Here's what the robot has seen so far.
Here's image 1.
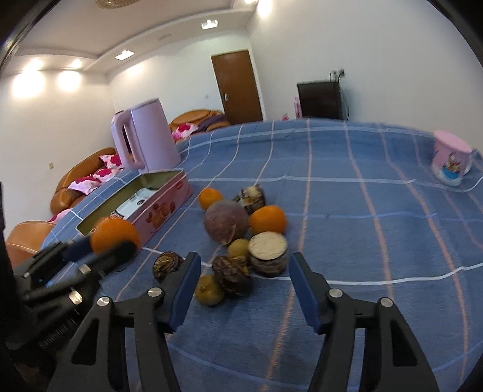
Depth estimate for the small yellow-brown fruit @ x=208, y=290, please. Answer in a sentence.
From the look of it, the small yellow-brown fruit @ x=208, y=290 is 5.4 in from the camera.
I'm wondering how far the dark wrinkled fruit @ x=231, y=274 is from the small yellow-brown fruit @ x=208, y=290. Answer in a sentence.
From the small yellow-brown fruit @ x=208, y=290 to the dark wrinkled fruit @ x=231, y=274 it is 1.0 in.
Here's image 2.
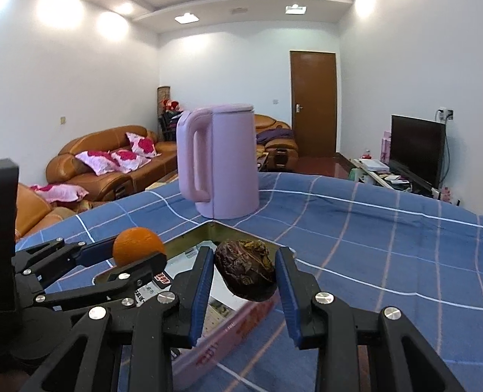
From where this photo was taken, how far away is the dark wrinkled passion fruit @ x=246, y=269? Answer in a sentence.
The distance from the camera to the dark wrinkled passion fruit @ x=246, y=269 is 4.3 in.
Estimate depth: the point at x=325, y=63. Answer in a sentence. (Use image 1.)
The photo places the point at x=325, y=63 at a depth of 50.9 in.
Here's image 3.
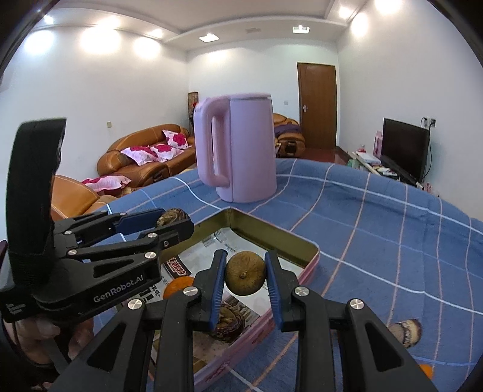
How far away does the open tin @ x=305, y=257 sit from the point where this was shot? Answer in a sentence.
Relative to the camera, the open tin @ x=305, y=257 sits at a depth of 8.0 in.
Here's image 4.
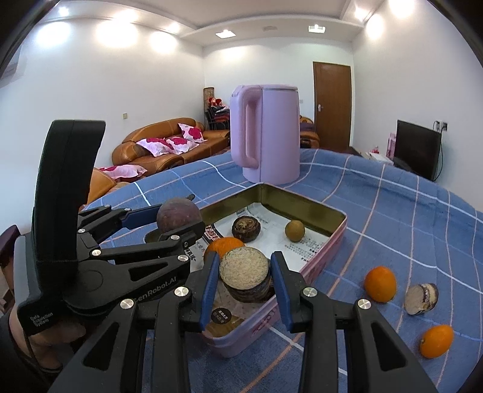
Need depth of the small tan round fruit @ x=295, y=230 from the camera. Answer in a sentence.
The estimated depth of the small tan round fruit @ x=295, y=230 from the camera is 8.9 in.
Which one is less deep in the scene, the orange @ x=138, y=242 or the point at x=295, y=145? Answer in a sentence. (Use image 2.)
Between the orange @ x=138, y=242 and the point at x=295, y=145, the one closer to the camera is the orange @ x=138, y=242.
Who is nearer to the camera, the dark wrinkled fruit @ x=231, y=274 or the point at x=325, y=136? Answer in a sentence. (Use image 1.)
Out of the dark wrinkled fruit @ x=231, y=274 and the point at x=325, y=136, closest to the camera is the dark wrinkled fruit @ x=231, y=274.
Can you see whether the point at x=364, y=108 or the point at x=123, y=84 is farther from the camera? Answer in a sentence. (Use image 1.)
When the point at x=364, y=108 and the point at x=123, y=84 are compared by camera distance, the farther is the point at x=123, y=84.
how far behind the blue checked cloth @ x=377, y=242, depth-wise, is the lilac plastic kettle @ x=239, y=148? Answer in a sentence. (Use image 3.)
The additional distance from the camera to the lilac plastic kettle @ x=239, y=148, beyond the blue checked cloth @ x=377, y=242, is 3.5 in.
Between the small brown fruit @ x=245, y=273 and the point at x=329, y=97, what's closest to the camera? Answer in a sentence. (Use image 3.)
Of the small brown fruit @ x=245, y=273 and the point at x=329, y=97, the shallower in depth is the small brown fruit @ x=245, y=273.
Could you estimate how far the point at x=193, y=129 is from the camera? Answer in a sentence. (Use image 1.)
From the look of it, the point at x=193, y=129 is 126.7 in from the camera.
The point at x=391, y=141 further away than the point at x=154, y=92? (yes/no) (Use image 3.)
No
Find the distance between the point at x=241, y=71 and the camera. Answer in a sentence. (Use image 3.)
Along the camera's viewing axis, the point at x=241, y=71 is 132.9 in out.
